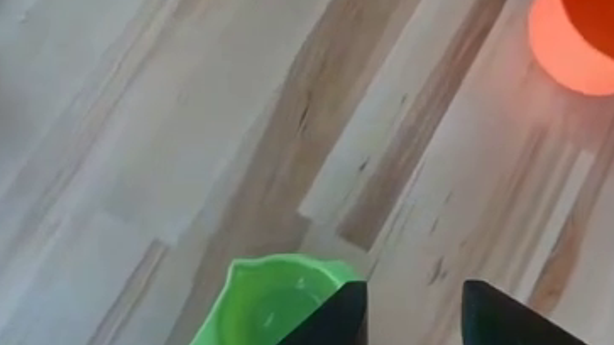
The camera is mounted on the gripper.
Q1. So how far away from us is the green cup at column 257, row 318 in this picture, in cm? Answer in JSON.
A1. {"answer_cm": 25.3}

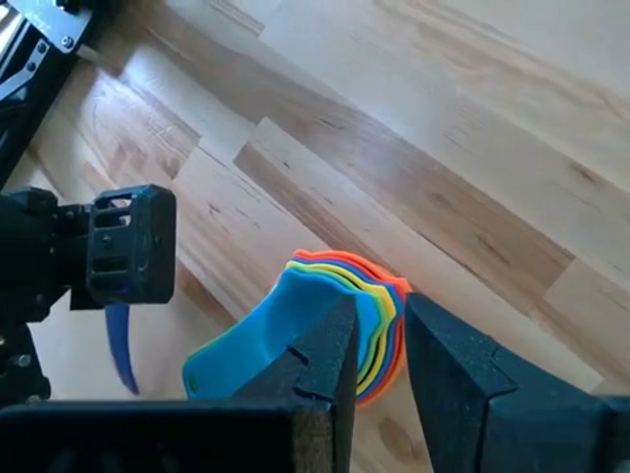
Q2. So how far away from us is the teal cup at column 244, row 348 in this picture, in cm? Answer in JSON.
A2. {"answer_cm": 23.8}

